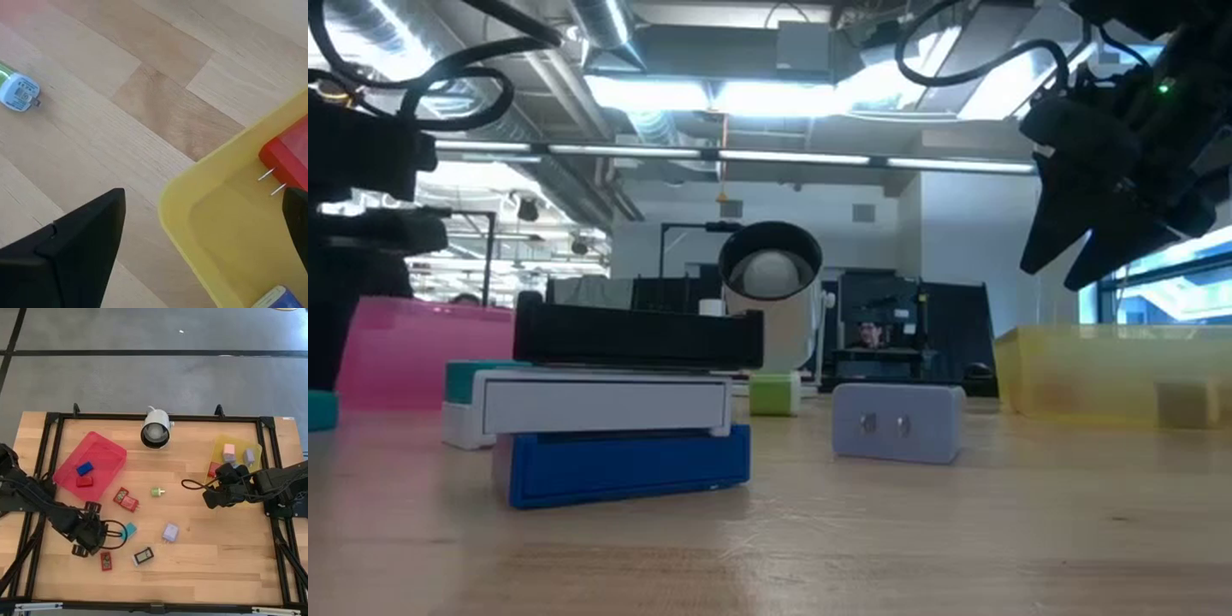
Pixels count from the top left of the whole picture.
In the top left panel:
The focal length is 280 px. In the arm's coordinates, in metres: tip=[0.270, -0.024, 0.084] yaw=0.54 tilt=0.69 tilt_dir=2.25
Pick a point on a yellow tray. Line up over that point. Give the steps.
Yellow tray: at (226, 205)
Where the gripper would land: (212, 222)
Error right in the picture ≈ 0.010 m
Error up in the picture ≈ 0.011 m
Picture right, in the arm's axes = (cos(yaw), sin(yaw)) = (cos(0.54), sin(0.54)) = (0.858, 0.514)
Picture up, in the arm's axes = (-sin(yaw), cos(yaw)) = (-0.514, 0.858)
Move = error right * picture right + error up * picture up = 0.010 * (0.858, 0.514) + 0.011 * (-0.514, 0.858) = (0.003, 0.015) m
New position = tip + move = (0.270, -0.024) + (0.003, 0.015) = (0.273, -0.009) m
Distance to move = sqrt(0.003^2 + 0.015^2) = 0.015 m
Lined up before the move (within 0.02 m)? 0.015 < 0.02, so yes
